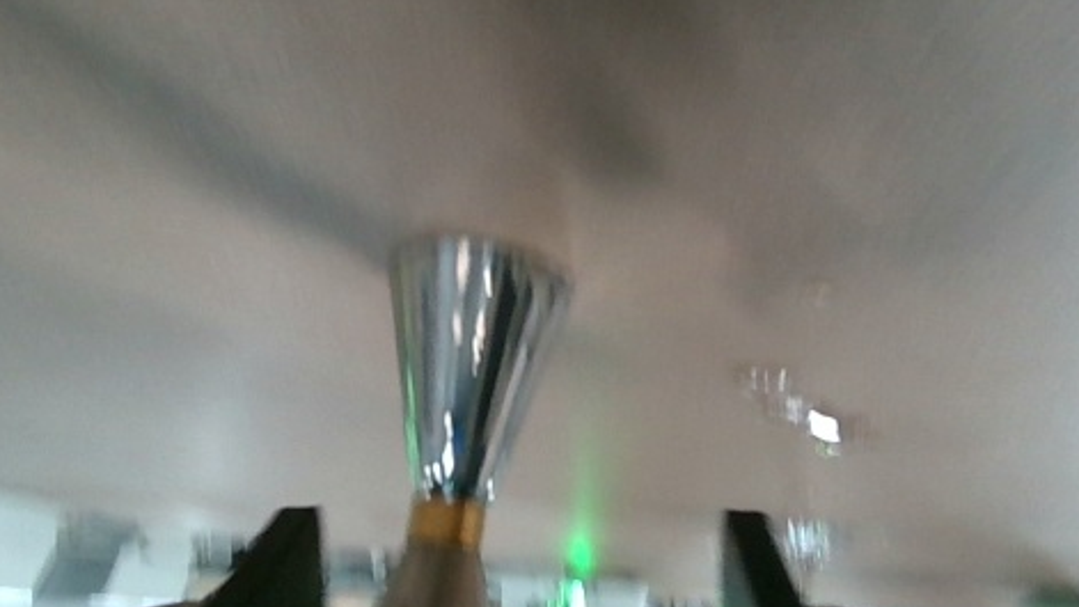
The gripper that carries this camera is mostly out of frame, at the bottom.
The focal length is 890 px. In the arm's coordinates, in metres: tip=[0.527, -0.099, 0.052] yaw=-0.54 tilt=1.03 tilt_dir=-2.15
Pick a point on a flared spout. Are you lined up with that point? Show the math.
Flared spout: at (466, 347)
Going straight down, the gripper lands at: (519, 579)
Error right in the image ≈ -0.013 m
Error up in the image ≈ 0.006 m
Image right, in the arm's axes = (cos(yaw), sin(yaw)) = (cos(-0.54), sin(-0.54)) = (0.858, -0.514)
Image up, in the arm's axes = (-sin(yaw), cos(yaw)) = (0.514, 0.858)
Move = error right · image right + error up · image up = -0.013 · (0.858, -0.514) + 0.006 · (0.514, 0.858) = (-0.008, 0.012) m
New position = tip + move = (0.527, -0.099) + (-0.008, 0.012) = (0.519, -0.087) m
Distance to move = √((-0.008)² + 0.012²) = 0.014 m
Lined up (within 0.02 m)? 0.014 < 0.02, so yes
